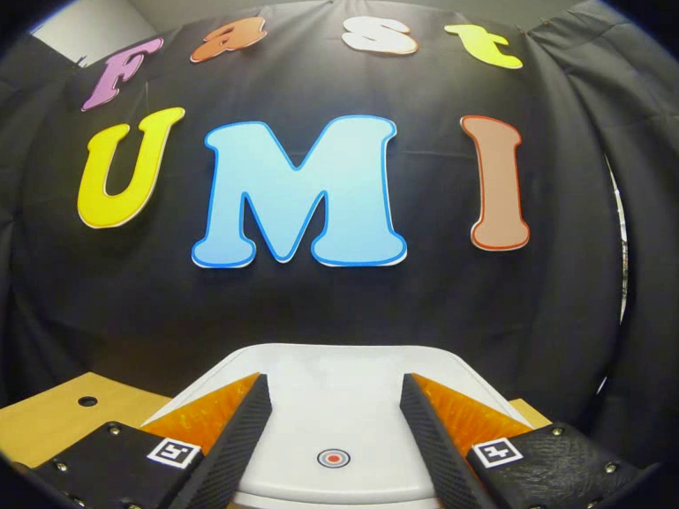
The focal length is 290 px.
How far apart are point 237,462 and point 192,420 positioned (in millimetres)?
28

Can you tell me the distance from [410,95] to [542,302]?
21.80 inches

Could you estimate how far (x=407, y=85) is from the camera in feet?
1.524

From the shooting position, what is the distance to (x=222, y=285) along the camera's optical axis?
44.2cm

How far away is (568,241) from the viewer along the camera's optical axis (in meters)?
0.454

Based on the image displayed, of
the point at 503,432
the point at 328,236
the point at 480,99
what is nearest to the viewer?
the point at 503,432

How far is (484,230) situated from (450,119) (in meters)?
0.254

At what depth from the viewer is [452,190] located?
45.2 centimetres

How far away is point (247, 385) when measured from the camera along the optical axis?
0.132 m

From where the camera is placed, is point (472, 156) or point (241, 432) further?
point (472, 156)

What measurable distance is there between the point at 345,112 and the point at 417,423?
52.3 cm

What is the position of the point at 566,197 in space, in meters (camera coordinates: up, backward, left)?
(0.150, -0.453, -0.499)

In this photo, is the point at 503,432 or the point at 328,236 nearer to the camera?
the point at 503,432

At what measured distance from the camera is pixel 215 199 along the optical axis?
0.436 metres

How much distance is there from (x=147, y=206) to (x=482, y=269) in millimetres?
650

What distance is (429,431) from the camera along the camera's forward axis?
3.61 inches

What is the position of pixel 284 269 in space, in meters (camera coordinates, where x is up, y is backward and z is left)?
(-0.027, -0.434, 0.086)

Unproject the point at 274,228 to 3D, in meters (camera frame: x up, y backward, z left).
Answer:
(0.047, -0.425, 0.101)

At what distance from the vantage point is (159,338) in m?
0.454

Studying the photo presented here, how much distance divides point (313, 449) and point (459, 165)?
510 millimetres

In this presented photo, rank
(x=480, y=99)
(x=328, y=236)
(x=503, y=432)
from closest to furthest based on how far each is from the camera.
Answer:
(x=503, y=432)
(x=328, y=236)
(x=480, y=99)

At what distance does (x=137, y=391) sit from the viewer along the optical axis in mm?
479

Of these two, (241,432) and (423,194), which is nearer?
(241,432)
